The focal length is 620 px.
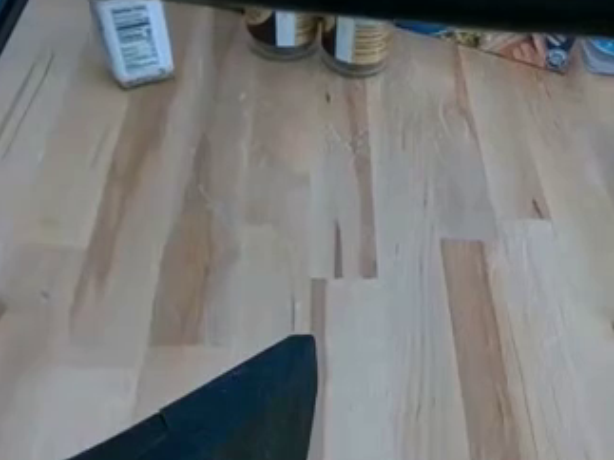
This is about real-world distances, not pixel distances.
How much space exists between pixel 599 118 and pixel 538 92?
0.193 feet

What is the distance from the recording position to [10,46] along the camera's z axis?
0.529m

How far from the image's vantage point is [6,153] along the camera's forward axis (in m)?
0.459

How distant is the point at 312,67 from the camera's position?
1.736ft

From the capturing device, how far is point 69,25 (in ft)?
1.799

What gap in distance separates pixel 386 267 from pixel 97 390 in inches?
7.09

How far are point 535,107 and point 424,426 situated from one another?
31.0 cm

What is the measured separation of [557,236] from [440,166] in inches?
4.09

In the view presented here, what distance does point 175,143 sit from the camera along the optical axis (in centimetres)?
46.9

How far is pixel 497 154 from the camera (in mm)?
471

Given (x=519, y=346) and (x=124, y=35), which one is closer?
(x=519, y=346)

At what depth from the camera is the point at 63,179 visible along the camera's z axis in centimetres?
44.4

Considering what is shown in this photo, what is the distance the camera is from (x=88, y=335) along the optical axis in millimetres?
371

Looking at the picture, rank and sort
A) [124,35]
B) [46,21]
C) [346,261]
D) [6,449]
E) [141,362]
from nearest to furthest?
[6,449] → [141,362] → [346,261] → [124,35] → [46,21]

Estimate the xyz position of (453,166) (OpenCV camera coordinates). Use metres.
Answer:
(0.113, -0.049, 0.462)

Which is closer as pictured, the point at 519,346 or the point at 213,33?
the point at 519,346

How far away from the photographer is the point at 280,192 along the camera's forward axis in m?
0.441

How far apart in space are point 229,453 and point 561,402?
1.050 feet

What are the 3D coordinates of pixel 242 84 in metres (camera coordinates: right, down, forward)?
(-0.048, -0.115, 0.513)

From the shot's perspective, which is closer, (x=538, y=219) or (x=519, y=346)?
(x=519, y=346)

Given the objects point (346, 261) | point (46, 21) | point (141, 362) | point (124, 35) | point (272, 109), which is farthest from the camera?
point (46, 21)

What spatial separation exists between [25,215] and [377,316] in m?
0.228

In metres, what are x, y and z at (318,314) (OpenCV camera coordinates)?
(0.008, 0.052, 0.379)
